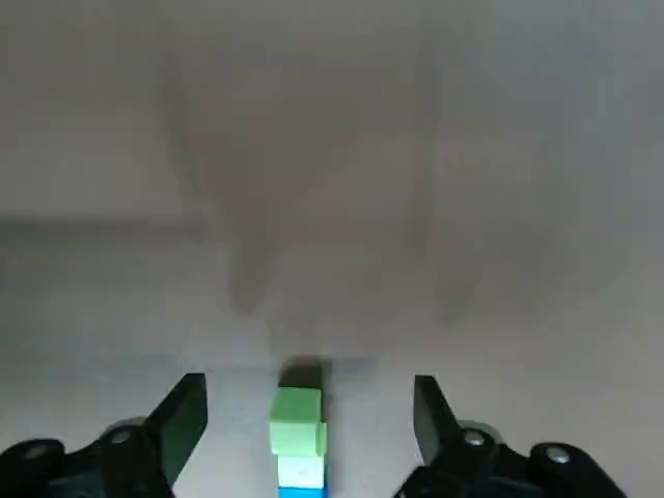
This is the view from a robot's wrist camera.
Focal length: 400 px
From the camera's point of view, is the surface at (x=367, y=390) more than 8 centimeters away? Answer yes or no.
Yes
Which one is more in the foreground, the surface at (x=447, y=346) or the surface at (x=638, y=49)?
The surface at (x=638, y=49)
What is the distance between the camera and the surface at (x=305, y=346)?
16.9 centimeters
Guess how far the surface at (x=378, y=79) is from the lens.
12.8 centimeters
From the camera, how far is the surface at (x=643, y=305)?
15.2 centimeters
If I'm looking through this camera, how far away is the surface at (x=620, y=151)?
13.2 centimeters
